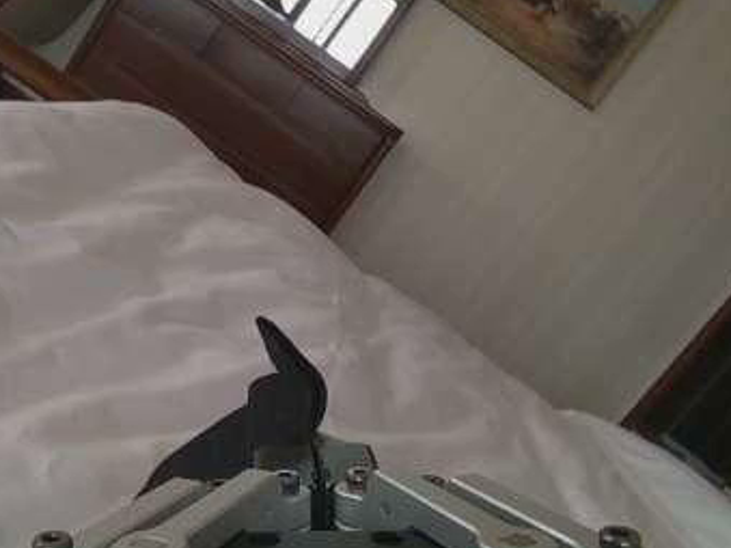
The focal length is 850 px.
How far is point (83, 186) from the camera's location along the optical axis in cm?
86.8

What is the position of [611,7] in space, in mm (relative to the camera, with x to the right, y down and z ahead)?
(961, -1054, 3483)

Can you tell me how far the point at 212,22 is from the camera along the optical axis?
2978 mm

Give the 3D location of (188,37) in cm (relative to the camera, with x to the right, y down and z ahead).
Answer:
(-63.3, -84.5, 298.3)

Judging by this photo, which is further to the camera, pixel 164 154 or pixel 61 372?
pixel 164 154

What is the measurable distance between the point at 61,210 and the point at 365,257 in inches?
114.81

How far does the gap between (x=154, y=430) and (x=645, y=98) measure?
3.39 meters

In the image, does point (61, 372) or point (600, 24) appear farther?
point (600, 24)

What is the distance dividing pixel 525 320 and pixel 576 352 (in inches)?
10.52

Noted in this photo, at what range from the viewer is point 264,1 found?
3.39 m

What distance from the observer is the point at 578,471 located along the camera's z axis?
1239 millimetres

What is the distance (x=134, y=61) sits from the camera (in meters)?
2.99

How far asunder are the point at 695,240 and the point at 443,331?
8.100 ft

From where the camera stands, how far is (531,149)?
11.801 feet

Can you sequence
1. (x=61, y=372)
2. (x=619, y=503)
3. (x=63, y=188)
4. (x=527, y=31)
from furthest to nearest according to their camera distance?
(x=527, y=31), (x=619, y=503), (x=63, y=188), (x=61, y=372)

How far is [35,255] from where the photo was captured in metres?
0.63

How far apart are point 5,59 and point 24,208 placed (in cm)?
102.6

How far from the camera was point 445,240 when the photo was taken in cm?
365.8

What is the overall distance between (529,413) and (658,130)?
2475mm

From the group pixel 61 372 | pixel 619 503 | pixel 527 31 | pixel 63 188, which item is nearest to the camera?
pixel 61 372

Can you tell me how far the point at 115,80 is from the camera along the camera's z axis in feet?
9.83

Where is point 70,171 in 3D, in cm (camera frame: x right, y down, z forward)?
(-31.4, -10.9, 87.5)
